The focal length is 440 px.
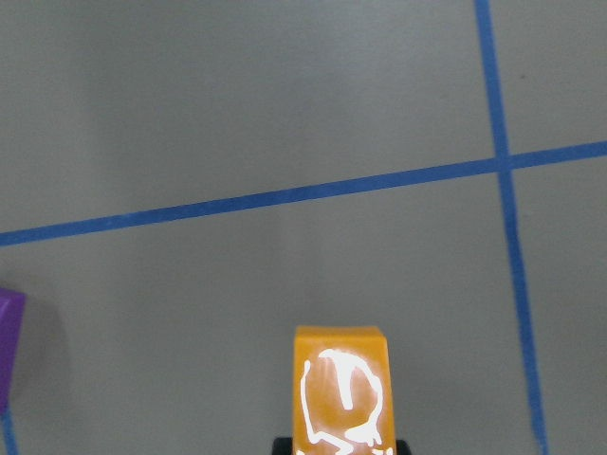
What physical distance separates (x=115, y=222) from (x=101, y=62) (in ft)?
0.379

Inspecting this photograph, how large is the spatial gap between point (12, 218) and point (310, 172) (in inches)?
8.83

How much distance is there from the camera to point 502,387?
313 millimetres

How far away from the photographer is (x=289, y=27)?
1.002 feet

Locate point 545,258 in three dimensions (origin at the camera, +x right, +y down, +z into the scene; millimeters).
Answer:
(168, 23, 306)

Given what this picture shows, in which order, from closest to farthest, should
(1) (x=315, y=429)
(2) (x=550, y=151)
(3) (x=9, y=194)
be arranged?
(1) (x=315, y=429), (2) (x=550, y=151), (3) (x=9, y=194)

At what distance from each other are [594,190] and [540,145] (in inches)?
1.92

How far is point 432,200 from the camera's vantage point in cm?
30.7

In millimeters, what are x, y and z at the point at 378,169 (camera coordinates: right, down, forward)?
(52, -40, 308)

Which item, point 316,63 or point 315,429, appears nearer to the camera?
point 315,429

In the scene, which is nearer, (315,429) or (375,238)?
(315,429)

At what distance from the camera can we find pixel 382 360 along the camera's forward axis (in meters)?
0.144

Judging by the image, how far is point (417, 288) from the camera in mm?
312

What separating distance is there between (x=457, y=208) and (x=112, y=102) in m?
0.257

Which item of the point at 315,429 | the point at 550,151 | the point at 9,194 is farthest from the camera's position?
the point at 9,194

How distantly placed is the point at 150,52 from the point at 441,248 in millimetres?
249

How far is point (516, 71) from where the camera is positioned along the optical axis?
11.79 inches

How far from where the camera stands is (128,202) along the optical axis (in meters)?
0.320

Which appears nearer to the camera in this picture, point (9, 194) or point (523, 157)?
point (523, 157)

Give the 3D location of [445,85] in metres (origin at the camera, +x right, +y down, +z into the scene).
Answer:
(0.097, -0.097, 0.302)

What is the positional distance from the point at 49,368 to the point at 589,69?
1.453 feet

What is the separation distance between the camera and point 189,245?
0.319m

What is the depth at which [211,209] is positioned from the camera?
0.316 m
